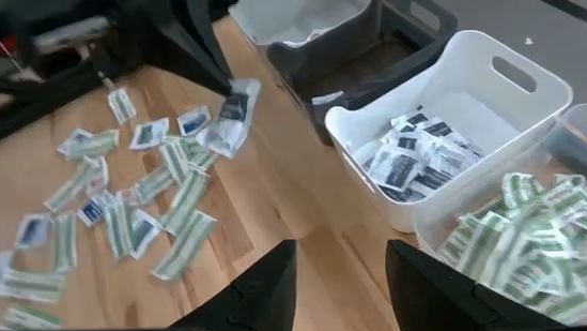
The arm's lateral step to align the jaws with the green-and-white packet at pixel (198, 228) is 15 centimeters to the left.
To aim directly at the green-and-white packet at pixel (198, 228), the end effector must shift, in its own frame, down.
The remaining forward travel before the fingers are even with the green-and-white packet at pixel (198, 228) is 27 centimeters.
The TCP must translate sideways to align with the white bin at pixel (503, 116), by 20 centimeters to the right.
